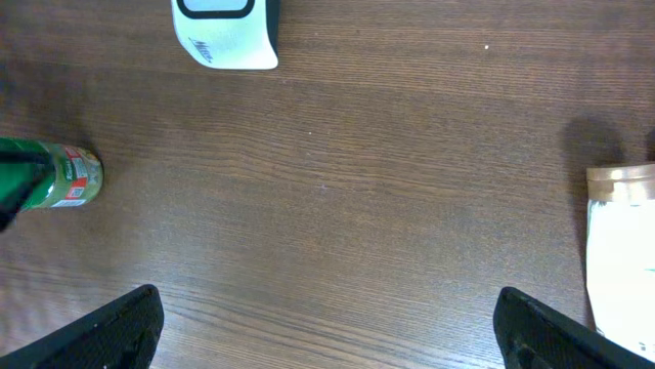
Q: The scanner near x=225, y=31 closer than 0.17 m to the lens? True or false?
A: false
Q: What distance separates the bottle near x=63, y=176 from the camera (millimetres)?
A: 329 mm or so.
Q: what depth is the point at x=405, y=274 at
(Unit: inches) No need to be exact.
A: Maybe 13 in.
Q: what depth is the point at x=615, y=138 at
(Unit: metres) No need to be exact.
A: 0.30 m or so.
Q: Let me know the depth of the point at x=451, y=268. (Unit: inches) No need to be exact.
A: About 12 in.
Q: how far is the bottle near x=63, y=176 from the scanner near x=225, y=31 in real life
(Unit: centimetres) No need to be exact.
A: I'd say 22 cm.
